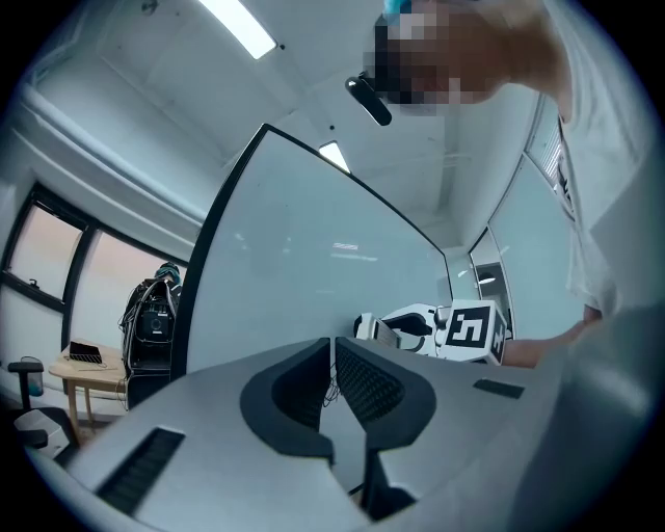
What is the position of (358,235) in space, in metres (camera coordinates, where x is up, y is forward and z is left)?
(0.076, 0.392, -0.065)

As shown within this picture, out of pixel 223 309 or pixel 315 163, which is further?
pixel 315 163

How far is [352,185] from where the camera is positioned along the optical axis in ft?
1.422

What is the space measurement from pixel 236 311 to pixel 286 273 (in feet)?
0.312

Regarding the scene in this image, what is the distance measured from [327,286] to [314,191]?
210 millimetres

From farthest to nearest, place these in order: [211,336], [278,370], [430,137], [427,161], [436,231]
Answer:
1. [436,231]
2. [427,161]
3. [430,137]
4. [211,336]
5. [278,370]

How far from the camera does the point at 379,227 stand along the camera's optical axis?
0.468m

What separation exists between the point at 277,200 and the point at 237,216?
0.272 feet

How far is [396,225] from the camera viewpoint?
0.546m

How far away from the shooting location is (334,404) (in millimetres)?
233

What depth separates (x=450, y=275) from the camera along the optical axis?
2411 mm

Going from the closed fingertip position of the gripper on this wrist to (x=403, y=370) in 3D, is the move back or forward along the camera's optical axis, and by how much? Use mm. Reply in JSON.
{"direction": "back", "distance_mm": 47}

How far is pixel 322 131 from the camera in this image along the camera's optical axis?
1510 mm

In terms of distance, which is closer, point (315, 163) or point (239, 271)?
point (239, 271)

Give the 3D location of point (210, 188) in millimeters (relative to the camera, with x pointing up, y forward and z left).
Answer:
(844, 1363, 1348)

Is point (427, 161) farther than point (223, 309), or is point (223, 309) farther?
point (427, 161)

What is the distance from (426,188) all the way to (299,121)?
2144 millimetres

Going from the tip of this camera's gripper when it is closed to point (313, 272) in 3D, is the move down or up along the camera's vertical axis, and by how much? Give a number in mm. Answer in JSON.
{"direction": "up", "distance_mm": 40}

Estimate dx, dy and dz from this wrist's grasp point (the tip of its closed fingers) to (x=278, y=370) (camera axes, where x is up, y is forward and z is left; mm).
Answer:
(3, -46, 34)

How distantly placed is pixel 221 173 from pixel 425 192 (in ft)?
9.966

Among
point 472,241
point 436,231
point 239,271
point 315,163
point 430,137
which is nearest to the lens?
point 239,271

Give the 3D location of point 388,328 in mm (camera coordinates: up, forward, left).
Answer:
(-119, 272, -102)

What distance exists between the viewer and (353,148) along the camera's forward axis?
1736 millimetres

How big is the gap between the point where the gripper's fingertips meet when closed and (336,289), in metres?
0.197

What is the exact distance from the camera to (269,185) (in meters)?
0.264

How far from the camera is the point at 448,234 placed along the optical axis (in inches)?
103.33

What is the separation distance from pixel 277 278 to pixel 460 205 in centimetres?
318.7
